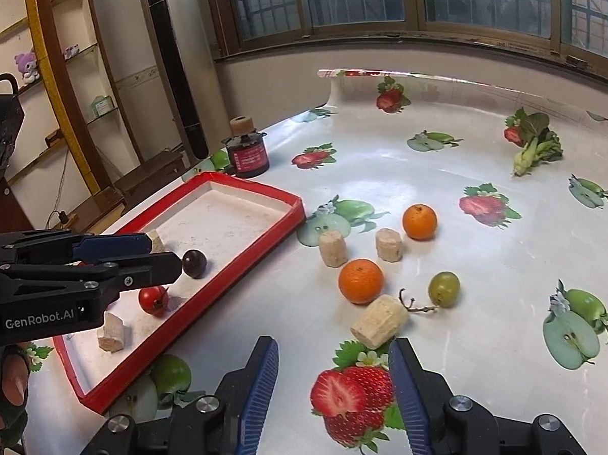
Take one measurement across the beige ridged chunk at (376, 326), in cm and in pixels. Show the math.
Physical size ≈ 4.1 cm
Edge pixels: (363, 344), (398, 299)
Size in pixels = √((398 - 363)² + (344 - 299)²) = 57 px
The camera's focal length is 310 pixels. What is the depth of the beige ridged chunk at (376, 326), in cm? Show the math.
Depth = focal length · physical size / size in pixels = 310 · 4.1 / 57 = 22.3 cm
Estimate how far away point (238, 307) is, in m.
0.27
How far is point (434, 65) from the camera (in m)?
1.08
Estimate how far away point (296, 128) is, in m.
0.56
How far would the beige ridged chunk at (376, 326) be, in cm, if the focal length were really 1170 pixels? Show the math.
Depth = focal length · physical size / size in pixels = 1170 · 4.1 / 57 = 84.2 cm
